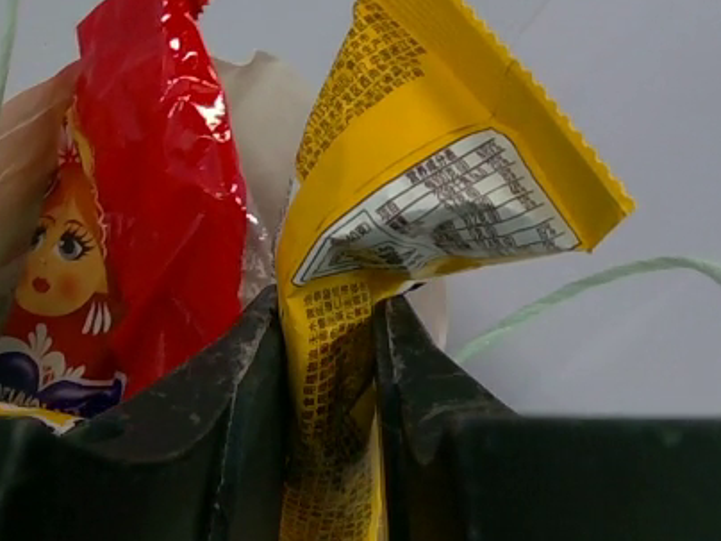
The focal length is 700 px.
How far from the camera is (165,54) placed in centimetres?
17.1

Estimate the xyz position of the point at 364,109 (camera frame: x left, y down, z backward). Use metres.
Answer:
(-0.001, -0.026, -0.113)

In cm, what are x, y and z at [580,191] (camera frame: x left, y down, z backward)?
(-3.2, -1.1, -10.1)

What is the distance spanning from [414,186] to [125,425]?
2.12 inches

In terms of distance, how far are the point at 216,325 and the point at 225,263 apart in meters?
0.016

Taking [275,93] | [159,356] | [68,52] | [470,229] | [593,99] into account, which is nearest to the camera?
[470,229]

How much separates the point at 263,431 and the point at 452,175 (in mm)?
50

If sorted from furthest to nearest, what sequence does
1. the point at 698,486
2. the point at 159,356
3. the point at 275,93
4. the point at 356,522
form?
the point at 275,93 → the point at 159,356 → the point at 356,522 → the point at 698,486

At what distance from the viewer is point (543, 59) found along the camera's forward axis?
1.968 ft

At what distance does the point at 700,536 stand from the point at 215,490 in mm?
61

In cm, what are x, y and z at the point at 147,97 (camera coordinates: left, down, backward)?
(5.4, -4.4, -17.4)

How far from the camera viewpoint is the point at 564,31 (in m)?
0.584

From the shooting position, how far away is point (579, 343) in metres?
0.624

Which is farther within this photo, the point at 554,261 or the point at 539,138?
the point at 554,261

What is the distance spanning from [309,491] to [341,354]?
0.090 ft

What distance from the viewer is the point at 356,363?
12.3 centimetres

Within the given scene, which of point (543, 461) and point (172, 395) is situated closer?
point (543, 461)

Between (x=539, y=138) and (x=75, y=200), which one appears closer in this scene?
(x=539, y=138)

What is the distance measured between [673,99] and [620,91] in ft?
0.139

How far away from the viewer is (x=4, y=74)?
33.0cm

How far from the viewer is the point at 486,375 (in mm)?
687

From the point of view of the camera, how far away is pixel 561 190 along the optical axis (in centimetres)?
10.2

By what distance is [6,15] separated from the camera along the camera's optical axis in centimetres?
30.5
